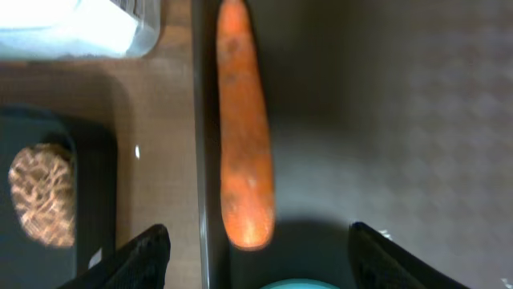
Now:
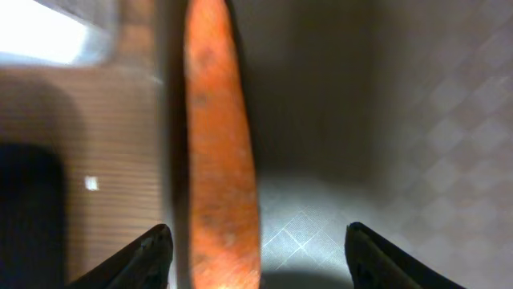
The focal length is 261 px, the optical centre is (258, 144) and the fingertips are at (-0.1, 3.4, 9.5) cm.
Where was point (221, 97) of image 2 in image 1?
[244, 77]
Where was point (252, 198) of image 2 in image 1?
[268, 153]
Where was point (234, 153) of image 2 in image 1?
[254, 118]
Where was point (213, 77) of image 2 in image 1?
[238, 62]
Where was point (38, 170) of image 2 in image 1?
[97, 141]
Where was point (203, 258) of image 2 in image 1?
[231, 197]
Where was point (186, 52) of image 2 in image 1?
[218, 45]
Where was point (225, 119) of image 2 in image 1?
[248, 93]
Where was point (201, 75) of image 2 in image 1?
[229, 61]
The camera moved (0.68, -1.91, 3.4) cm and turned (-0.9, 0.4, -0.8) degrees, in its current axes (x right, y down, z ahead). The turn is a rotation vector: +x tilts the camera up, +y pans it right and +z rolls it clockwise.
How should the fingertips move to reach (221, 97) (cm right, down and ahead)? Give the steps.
Same point in image 1: (244, 77)
Lens distortion: small
Corrected for the turn = (244, 77) rotated by (0.9, -0.4, 0.8) degrees = (243, 72)
Shift in y = 72 - 97 = -25 px
Pixels from centre = 72 - 144 = -72 px
Depth = (focal length · move down - pixels from centre · move ahead) / shift = (261 · (-1.91) - (-72) · 3.4) / (-25) = (-498.51 - (-244.8)) / (-25) = -253.71 / (-25) = 10.1 cm
Right of the camera = (x - centre x) · depth / focal length = (221 - 258) · 10.1 / 261 = -1.4 cm
Down from the camera = (y - centre y) · depth / focal length = (97 - 144) · 10.1 / 261 = -1.8 cm
Offset = (right, down, depth) - fingertips = (-1.4, -1.8, 10.1) - (-0.1, 3.4, 9.5) = (-1.3, -5.2, 0.6) cm
Between the fingers? no
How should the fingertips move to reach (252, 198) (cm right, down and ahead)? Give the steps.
Same point in image 1: (268, 153)
Lens distortion: small
Corrected for the turn = (268, 153) rotated by (0.9, -0.4, 0.8) degrees = (266, 149)
Shift in y = 149 - 198 = -49 px
Pixels from centre = 149 - 144 = 5 px
Depth = (focal length · move down - pixels from centre · move ahead) / shift = (261 · (-1.91) - 5 · 3.4) / (-49) = (-498.51 - 17) / (-49) = -515.51 / (-49) = 10.5 cm
Right of the camera = (x - centre x) · depth / focal length = (252 - 258) · 10.5 / 261 = -0.2 cm
Down from the camera = (y - centre y) · depth / focal length = (198 - 144) · 10.5 / 261 = 2.2 cm
Offset = (right, down, depth) - fingertips = (-0.2, 2.2, 10.5) - (-0.1, 3.4, 9.5) = (-0.1, -1.2, 1.0) cm
Between the fingers? maybe
